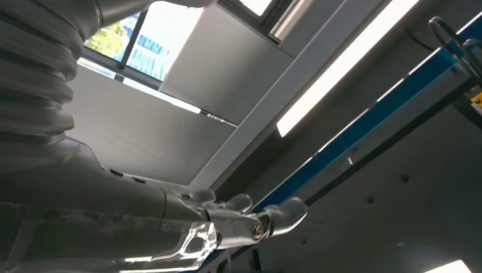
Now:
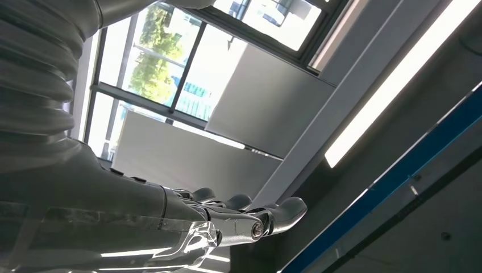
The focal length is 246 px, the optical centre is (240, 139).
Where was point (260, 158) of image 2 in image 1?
[216, 124]
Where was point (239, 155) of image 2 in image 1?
[194, 120]
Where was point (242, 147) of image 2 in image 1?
[198, 111]
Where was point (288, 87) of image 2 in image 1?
[248, 53]
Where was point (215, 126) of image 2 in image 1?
[170, 88]
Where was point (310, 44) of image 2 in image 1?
[274, 10]
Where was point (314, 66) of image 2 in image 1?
[276, 35]
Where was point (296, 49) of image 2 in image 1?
[260, 14]
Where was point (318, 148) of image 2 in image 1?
[272, 117]
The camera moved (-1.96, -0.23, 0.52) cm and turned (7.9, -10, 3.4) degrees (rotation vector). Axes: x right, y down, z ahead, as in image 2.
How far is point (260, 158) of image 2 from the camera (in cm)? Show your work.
Same point in image 1: (216, 124)
Lens distortion: small
Without the rotation = (216, 124) rotated by (-7.9, 10, -3.4) degrees = (259, 158)
Parallax in x = 259 − 260 = -1 px, too small to triangulate
Depth ≈ 401.6 cm
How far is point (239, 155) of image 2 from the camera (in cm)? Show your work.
Same point in image 1: (194, 120)
Lens distortion: small
Without the rotation = (194, 120) rotated by (-7.9, 10, -3.4) degrees = (237, 156)
Parallax in x = 237 − 239 = -2 px, too small to triangulate
Depth ≈ 392.8 cm
